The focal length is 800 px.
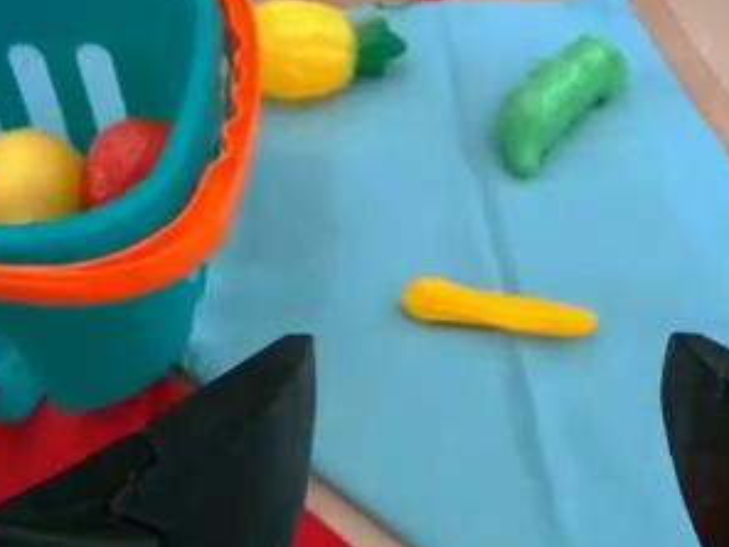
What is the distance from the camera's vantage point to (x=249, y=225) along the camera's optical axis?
12.61 inches

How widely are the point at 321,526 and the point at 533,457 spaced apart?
6.6 cm

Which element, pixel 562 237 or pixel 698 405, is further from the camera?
pixel 562 237

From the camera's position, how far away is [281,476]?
94 mm

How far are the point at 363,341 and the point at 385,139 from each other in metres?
0.11

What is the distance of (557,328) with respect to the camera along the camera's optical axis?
26.3 cm

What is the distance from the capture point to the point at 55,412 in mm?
259

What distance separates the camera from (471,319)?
10.69 inches

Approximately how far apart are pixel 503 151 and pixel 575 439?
5.35 inches

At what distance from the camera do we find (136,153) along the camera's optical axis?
0.29 metres

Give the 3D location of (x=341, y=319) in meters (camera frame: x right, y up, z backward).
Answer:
(-0.008, -0.016, -0.283)

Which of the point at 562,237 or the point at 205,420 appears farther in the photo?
the point at 562,237

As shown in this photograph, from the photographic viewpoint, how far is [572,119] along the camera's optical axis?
0.34 meters

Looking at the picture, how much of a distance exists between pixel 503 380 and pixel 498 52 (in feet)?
0.66

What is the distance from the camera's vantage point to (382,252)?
307 millimetres

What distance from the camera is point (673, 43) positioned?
0.41 m

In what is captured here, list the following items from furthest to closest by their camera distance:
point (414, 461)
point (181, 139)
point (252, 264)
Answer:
point (252, 264) → point (414, 461) → point (181, 139)

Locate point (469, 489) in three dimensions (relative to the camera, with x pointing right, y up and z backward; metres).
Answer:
(0.031, -0.063, -0.235)

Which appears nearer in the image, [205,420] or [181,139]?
[205,420]

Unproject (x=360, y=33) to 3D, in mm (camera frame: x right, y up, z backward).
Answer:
(-1, 112, -368)

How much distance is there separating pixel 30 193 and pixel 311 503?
150 millimetres

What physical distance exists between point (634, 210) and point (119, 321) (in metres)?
0.20

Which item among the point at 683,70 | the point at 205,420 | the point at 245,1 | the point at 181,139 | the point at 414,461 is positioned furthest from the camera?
the point at 683,70
